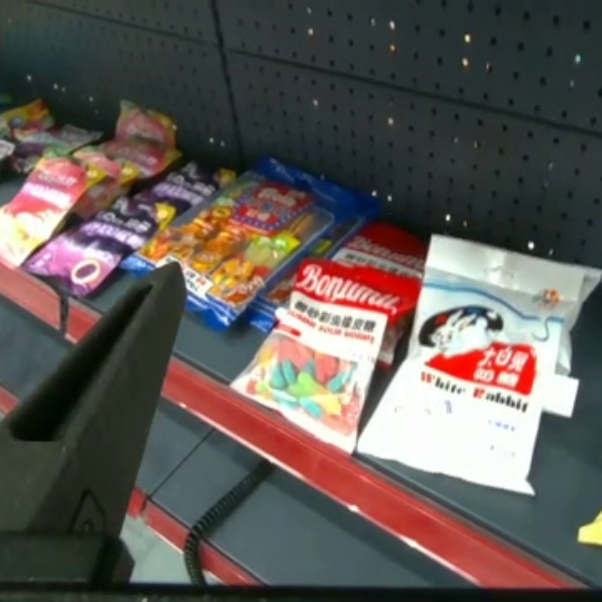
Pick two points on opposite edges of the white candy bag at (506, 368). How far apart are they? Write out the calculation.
True size ≈ 13.8 cm
Endpoints: (409, 345), (575, 385)
Size in pixels = sqrt((575 - 409)^2 + (385 - 345)^2) = 171 px
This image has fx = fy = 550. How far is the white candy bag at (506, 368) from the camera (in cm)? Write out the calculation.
Distance from the camera = focal length * true size / size in pixels = 550 * 13.8 / 171 = 44.4 cm
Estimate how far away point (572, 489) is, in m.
0.41
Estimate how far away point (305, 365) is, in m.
0.47
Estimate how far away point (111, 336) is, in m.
0.10
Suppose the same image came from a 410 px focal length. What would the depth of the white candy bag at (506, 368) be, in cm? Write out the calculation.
Distance from the camera = focal length * true size / size in pixels = 410 * 13.8 / 171 = 33.1 cm
